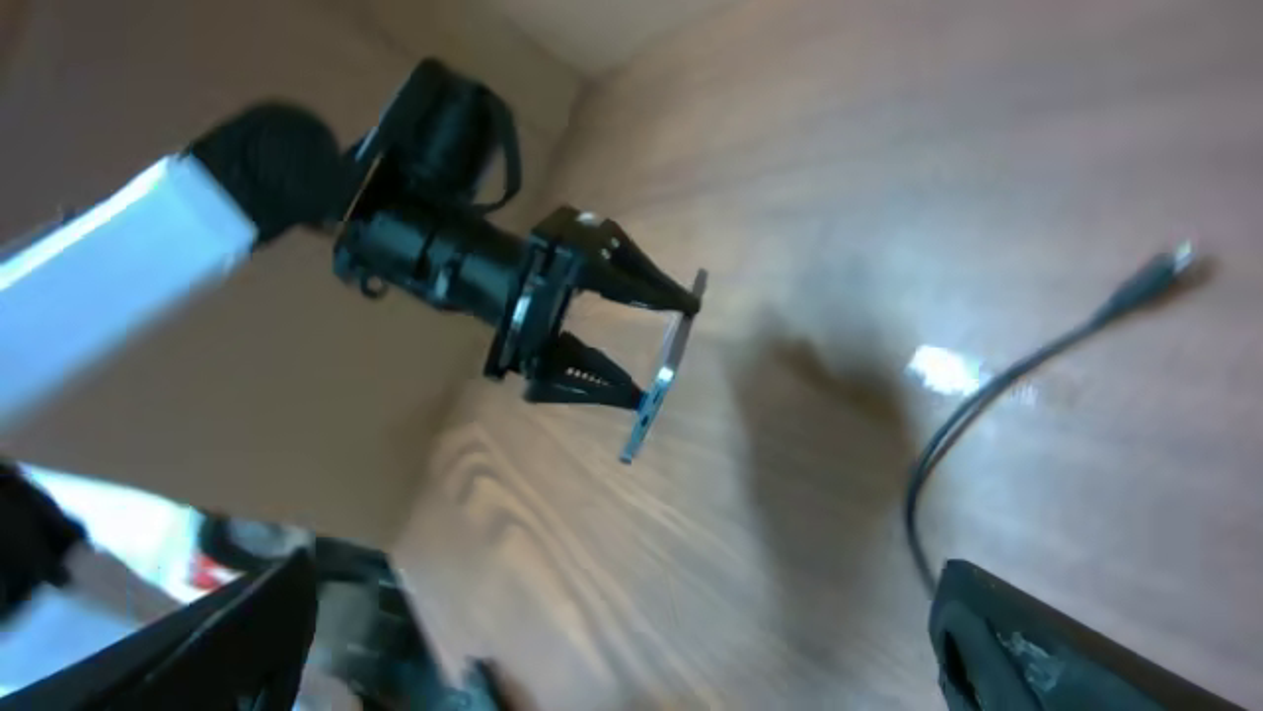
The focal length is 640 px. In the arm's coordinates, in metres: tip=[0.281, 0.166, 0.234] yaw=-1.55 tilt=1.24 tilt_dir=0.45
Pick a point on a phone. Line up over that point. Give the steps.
Phone: pixel (662, 388)
Spot straight below the gripper: (1170, 708)
Offset right in the picture ≈ -0.131 m
Offset up in the picture ≈ 0.147 m
Picture right, in the arm's axes = (cos(yaw), sin(yaw)) = (cos(-1.55), sin(-1.55)) = (0.021, -1.000)
Picture up, in the arm's axes = (-sin(yaw), cos(yaw)) = (1.000, 0.021)
Move = offset right * picture right + offset up * picture up = -0.131 * (0.021, -1.000) + 0.147 * (1.000, 0.021) = (0.144, 0.134) m
Target = tip + move = (0.281, 0.166) + (0.144, 0.134) = (0.425, 0.300) m
Length of the move = sqrt(0.144^2 + 0.134^2) = 0.197 m
Lined up already (within 0.02 m)? 0.197 >= 0.02, so no
